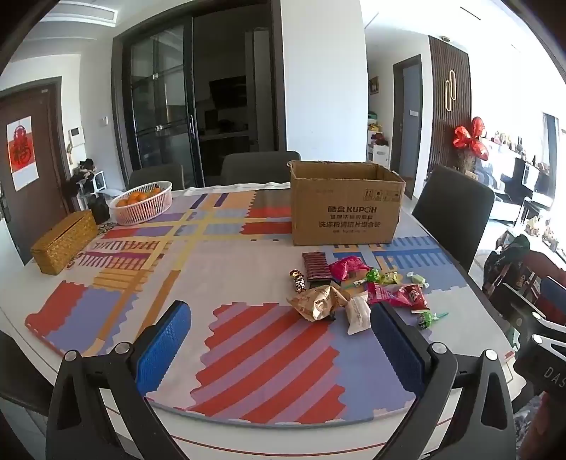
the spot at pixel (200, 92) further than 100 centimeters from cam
yes
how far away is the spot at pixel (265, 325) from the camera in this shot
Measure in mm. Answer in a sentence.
From where the picture was taken, the spot at pixel (265, 325) is about 299 millimeters away.
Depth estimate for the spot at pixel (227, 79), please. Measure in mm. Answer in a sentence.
The depth of the spot at pixel (227, 79) is 2452 millimeters.
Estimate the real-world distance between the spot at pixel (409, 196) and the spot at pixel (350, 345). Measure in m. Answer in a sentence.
The estimated distance from the spot at pixel (350, 345) to the spot at pixel (409, 196) is 3.216 meters.
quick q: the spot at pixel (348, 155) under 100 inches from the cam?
yes
